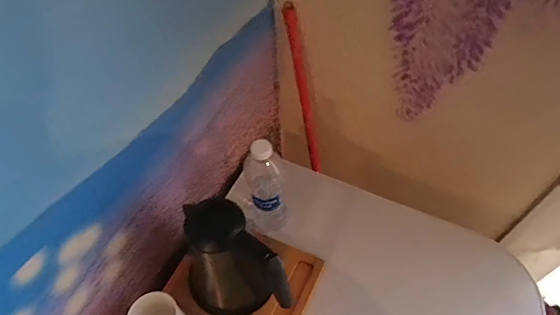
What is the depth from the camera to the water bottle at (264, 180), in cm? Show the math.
Edges: (258, 139), (269, 233)
Real span parallel to the image plane ≈ 15.9 cm
Apparent span = √((269 − 258)² + (233 − 139)²) = 95 px
Focal length ≈ 400 px
Distance from the camera = focal length × real span / apparent span = 400 × 15.9 / 95 = 66.9 cm
